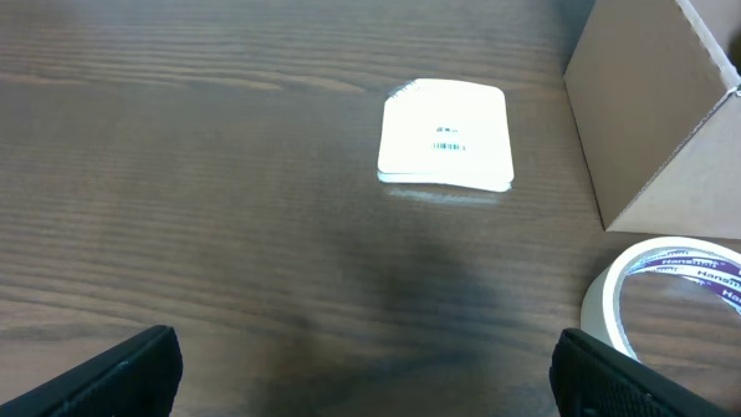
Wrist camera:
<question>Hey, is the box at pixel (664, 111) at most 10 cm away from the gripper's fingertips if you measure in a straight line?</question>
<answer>No.</answer>
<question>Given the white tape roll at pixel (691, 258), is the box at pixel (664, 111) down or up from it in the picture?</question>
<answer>up</answer>
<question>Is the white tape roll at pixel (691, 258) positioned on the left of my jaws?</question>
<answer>No.</answer>
